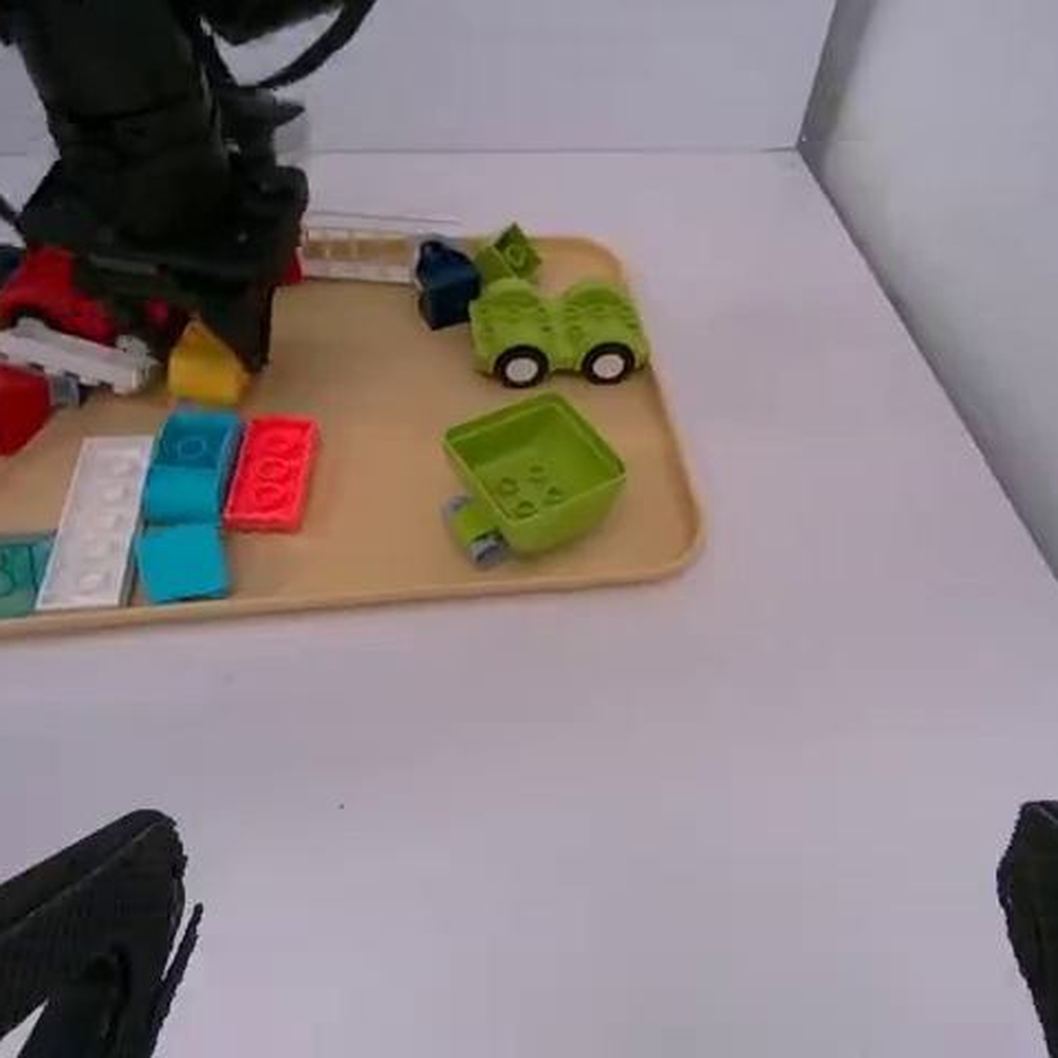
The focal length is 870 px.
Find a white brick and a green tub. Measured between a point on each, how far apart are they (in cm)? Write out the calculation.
White brick: pixel (98, 523), depth: about 38.0 cm
Green tub: pixel (536, 472), depth: about 41.0 cm
Offset across the image: about 19.4 cm
Depth offset = 41.0 - 38.0 = 3.0 cm
Distance = sqrt(offset across the image^2 + depth offset^2) = sqrt(19.4^2 + 3.0^2) = 19.6 cm
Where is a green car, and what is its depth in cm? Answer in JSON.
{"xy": [558, 336], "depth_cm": 47.7}
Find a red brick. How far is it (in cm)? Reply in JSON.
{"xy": [272, 472], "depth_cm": 41.0}
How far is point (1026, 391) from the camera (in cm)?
48.3
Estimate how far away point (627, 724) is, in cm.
36.1
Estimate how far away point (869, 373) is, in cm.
52.2
